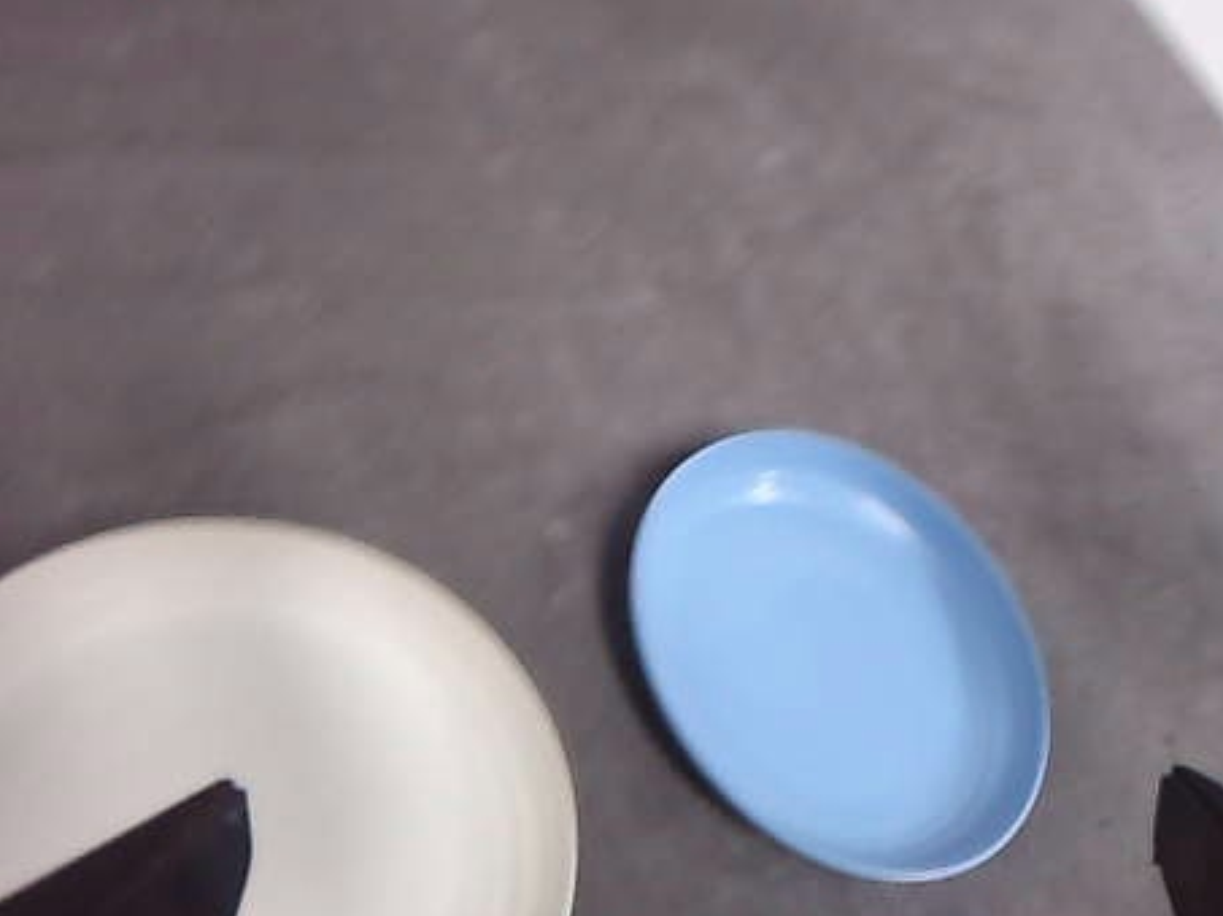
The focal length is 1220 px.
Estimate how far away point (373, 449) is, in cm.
46.8
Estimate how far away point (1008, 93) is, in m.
0.87
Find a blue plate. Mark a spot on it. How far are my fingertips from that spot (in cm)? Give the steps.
Where the fingertips would meet: at (719, 808), depth ≈ 12.3 cm
Blue plate: at (840, 663), depth ≈ 51.5 cm
Ahead = object depth − fingertip depth = 51.5 − 12.3 = 39.2 cm
Right of the fingertips ≈ 5.4 cm
Down from the fingertips ≈ 3.3 cm
Distance = √(ahead² + right² + down²) = √(39.2² + 5.4² + 3.3²) = 39.7 cm
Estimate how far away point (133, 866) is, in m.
0.10
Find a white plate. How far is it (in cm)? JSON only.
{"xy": [157, 660], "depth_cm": 39.0}
